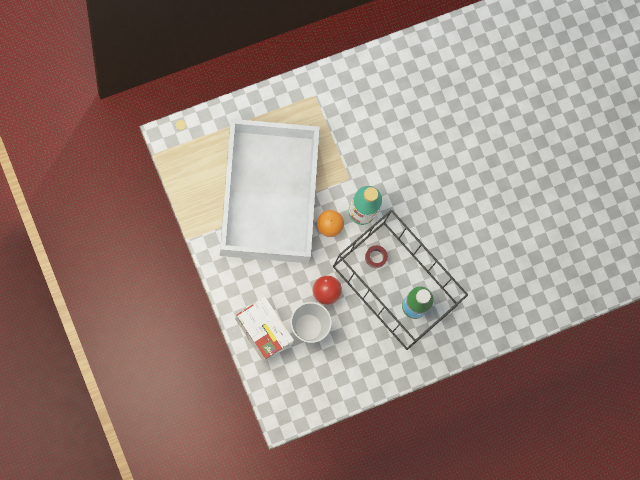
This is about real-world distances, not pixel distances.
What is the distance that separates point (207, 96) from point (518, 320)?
3.987 feet

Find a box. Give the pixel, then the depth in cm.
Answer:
(264, 329), 361.9 cm

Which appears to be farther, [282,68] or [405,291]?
[282,68]

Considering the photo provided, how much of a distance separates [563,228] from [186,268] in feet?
3.61

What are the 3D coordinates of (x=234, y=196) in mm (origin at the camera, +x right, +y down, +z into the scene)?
(-194, -99, 3737)

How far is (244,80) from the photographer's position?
4518 millimetres

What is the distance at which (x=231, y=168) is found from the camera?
12.058ft

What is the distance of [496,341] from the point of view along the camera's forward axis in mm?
3728

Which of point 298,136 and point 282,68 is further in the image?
point 282,68

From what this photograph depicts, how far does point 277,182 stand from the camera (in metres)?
3.75

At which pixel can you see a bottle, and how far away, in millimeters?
(365, 205), 3619 millimeters

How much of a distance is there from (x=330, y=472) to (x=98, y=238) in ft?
2.87

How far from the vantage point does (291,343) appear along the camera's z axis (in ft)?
11.98

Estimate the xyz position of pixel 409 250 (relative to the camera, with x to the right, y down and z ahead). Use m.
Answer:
(0.203, 0.024, 3.746)

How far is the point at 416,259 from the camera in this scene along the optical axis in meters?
3.74

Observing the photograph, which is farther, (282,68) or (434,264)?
(282,68)

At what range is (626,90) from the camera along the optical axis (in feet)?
12.73

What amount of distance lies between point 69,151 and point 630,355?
1.61m

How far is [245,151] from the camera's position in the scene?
3761 millimetres
